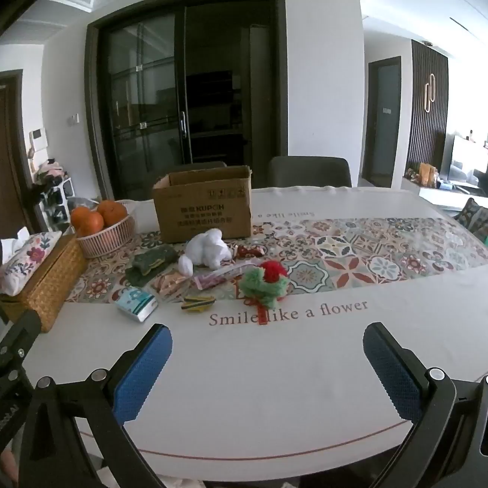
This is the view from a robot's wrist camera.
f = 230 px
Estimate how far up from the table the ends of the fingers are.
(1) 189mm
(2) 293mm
(1)

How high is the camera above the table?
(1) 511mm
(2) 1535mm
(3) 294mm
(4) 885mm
(3)

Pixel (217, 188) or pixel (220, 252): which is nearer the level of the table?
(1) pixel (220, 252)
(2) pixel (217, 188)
(1)

